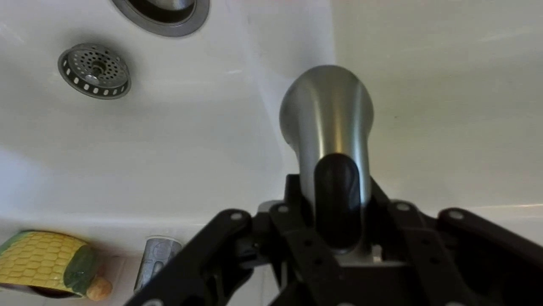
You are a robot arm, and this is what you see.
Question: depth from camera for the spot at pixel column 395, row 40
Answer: 0.351 metres from the camera.

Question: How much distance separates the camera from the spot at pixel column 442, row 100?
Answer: The camera is 0.351 metres from the spot at pixel column 442, row 100.

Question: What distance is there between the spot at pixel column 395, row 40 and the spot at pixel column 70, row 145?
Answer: About 0.433 metres, straight-line.

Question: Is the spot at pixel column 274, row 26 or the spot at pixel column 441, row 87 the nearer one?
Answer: The spot at pixel column 274, row 26 is in front.

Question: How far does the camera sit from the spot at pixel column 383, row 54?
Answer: It's 0.365 metres away.

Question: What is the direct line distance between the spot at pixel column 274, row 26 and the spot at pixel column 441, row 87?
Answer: Somewhere around 0.255 metres.

